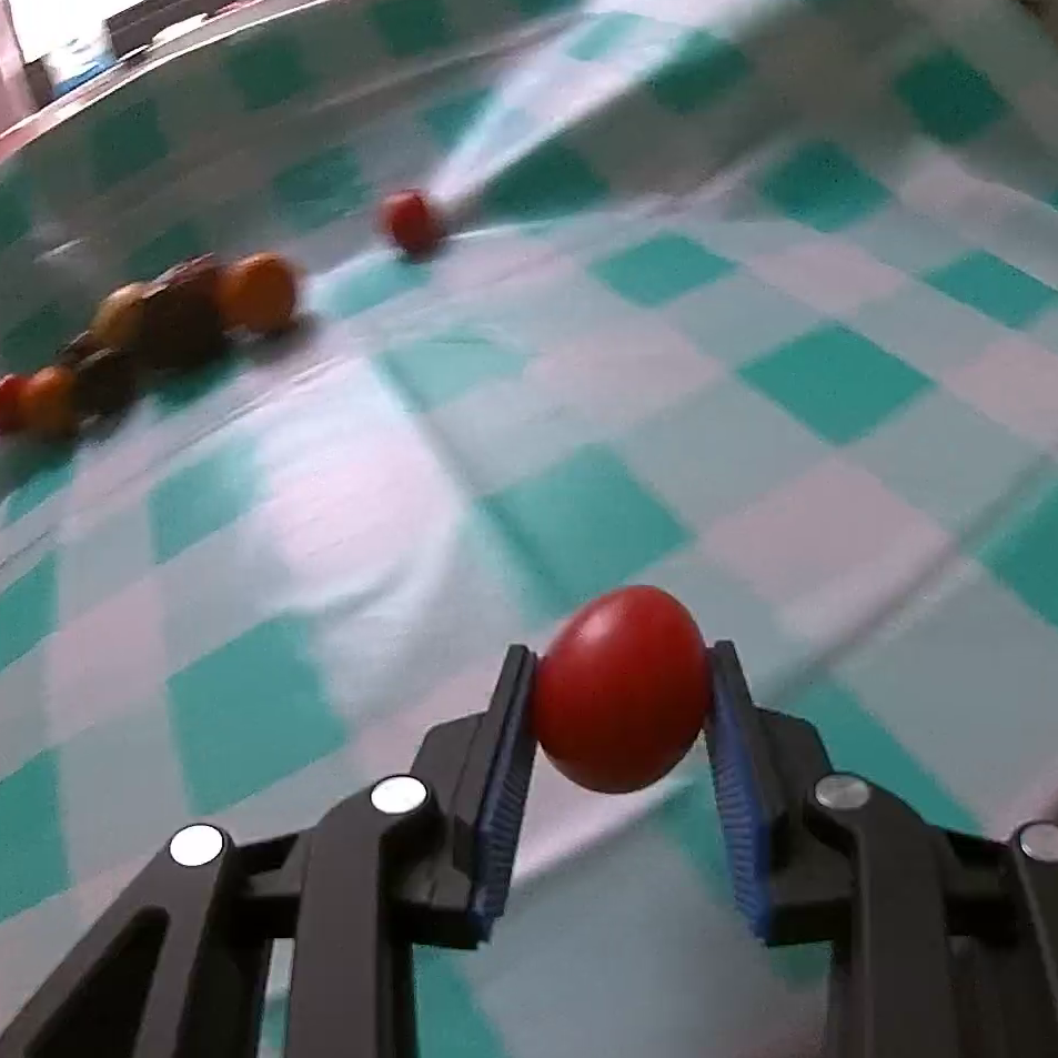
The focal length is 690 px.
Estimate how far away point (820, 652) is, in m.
0.167
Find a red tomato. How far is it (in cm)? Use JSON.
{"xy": [624, 687], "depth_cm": 10.4}
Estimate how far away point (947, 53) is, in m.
0.318
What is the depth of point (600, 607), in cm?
11.4
